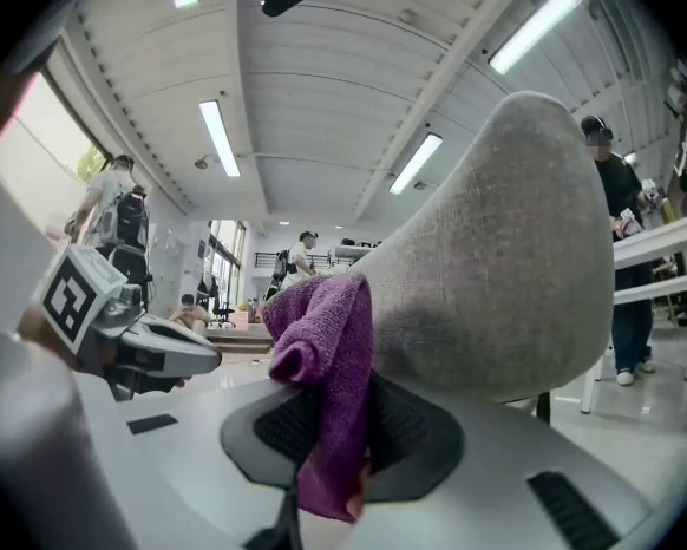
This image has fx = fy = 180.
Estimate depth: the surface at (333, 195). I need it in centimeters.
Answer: 345.3 centimeters
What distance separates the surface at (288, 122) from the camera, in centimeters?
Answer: 187.4 centimeters
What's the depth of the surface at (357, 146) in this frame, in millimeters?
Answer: 2315 millimeters
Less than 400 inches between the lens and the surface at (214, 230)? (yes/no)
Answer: yes
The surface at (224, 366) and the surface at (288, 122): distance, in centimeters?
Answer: 312.0 centimeters
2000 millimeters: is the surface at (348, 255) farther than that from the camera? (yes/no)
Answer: yes
